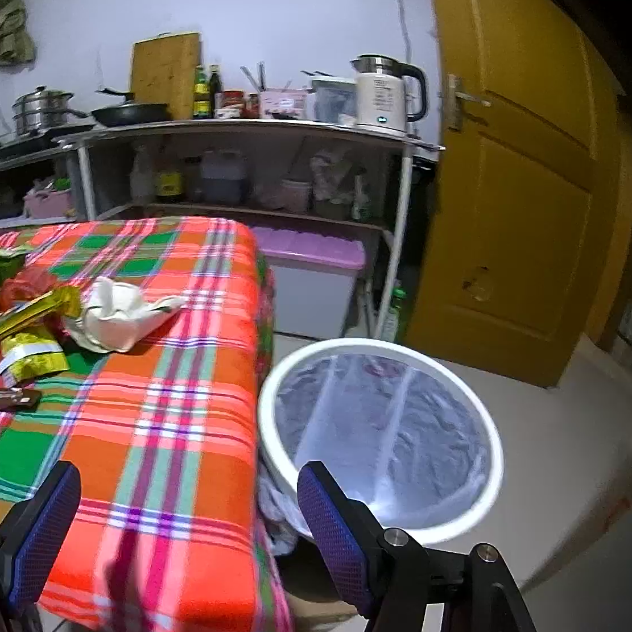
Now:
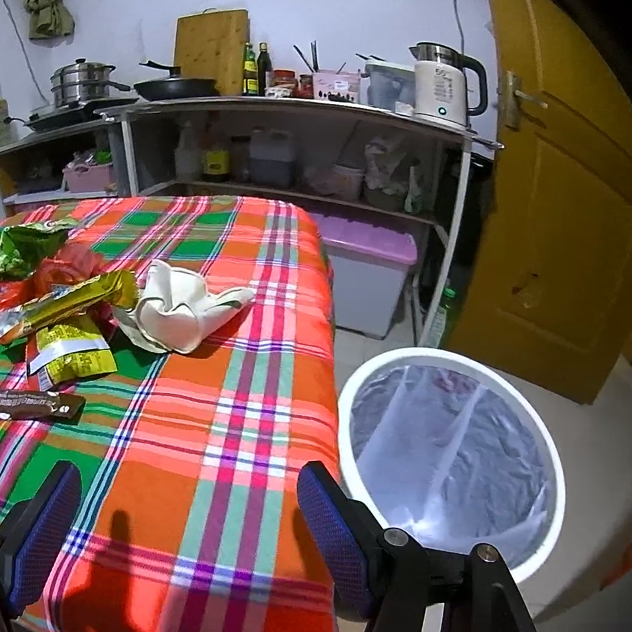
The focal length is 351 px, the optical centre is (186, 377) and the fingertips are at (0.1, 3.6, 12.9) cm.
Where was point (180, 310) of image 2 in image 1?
[117, 315]
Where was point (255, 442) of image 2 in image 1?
[179, 416]
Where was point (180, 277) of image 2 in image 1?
[120, 290]
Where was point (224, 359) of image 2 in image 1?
[156, 354]
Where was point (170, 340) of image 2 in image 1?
[111, 341]
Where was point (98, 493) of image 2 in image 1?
[51, 461]
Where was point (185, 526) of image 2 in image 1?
[119, 481]
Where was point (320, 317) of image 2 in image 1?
[244, 316]
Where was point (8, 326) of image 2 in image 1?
out of view
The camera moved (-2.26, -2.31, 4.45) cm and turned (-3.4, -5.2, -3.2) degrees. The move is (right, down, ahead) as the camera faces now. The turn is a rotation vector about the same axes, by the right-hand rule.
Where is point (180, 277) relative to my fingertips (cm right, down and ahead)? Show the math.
Match in image 1: (120, 290)
Lens distortion: too large to triangulate
Depth ≈ 26.4 cm
Right of the camera ≈ -0.5 cm
Down from the camera ≈ -7.7 cm
From the fingertips = (right, down, depth) - fingertips = (-0.5, -7.7, 26.4) - (0.1, 3.6, 12.9) = (-0.6, -11.3, 13.5) cm
Between the fingers? no
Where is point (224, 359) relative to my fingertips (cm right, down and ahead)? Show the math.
Match in image 1: (156, 354)
Lens distortion: small
Corrected for the turn = (156, 354) rotated by (3.4, 5.2, 3.2) degrees = (190, 332)
Disparity in x = 190 - 224 = -34 px
Pixels from centre = 190 - 186 = 4 px
Depth = (focal length × move right - pixels from centre × move ahead) / disparity = (351 × (-2.26) - 4 × 4.45) / (-34) = (-793.26 - 17.8) / (-34) = -811.06 / (-34) = 23.9 cm
Right of the camera = (x - centre x) × depth / focal length = (224 - 186) × 23.9 / 351 = 2.6 cm
Down from the camera = (y - centre y) × depth / focal length = (359 - 377) × 23.9 / 351 = -1.2 cm
From the fingertips = (right, down, depth) - fingertips = (2.6, -1.2, 23.9) - (0.1, 3.6, 12.9) = (2.5, -4.8, 11.0) cm
Between the fingers? no
